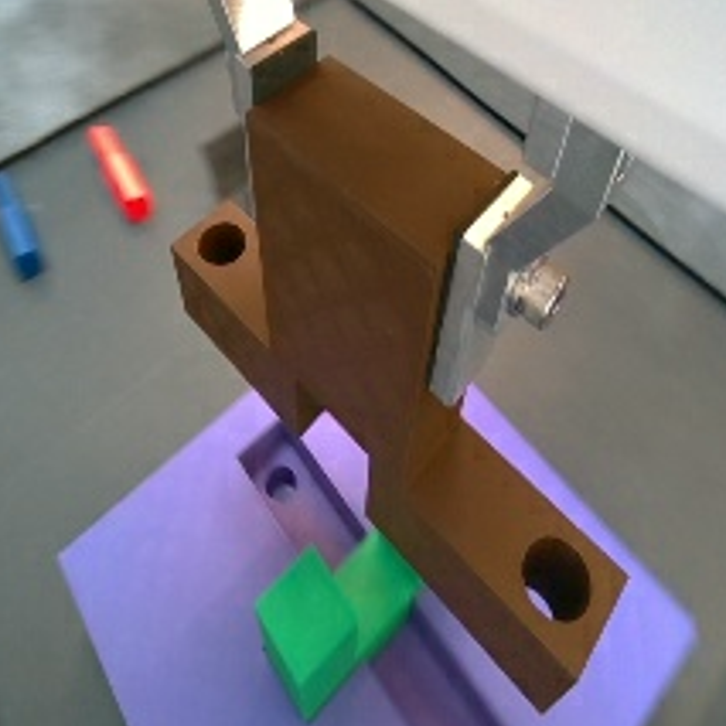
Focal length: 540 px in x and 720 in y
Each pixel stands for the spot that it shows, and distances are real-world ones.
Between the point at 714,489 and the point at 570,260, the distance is 167 millimetres.
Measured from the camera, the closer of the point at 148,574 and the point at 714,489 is the point at 148,574.
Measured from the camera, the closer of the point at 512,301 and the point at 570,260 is the point at 512,301.
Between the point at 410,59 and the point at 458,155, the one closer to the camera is the point at 458,155.
